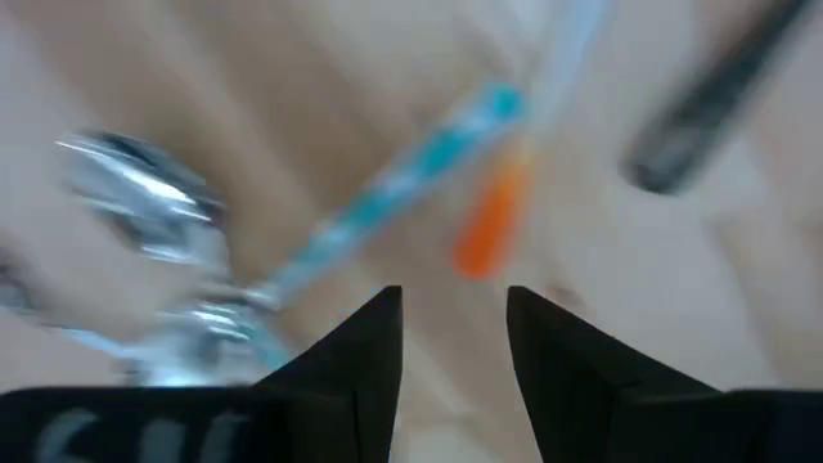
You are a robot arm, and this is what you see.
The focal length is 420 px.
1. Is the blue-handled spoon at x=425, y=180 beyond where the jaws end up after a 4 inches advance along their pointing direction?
No
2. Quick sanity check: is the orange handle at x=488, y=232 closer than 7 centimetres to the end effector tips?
Yes
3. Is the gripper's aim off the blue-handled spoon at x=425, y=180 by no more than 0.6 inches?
No
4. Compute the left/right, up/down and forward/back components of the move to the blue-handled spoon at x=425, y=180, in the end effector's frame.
0.3 inches to the left, 0.9 inches up, 1.5 inches forward
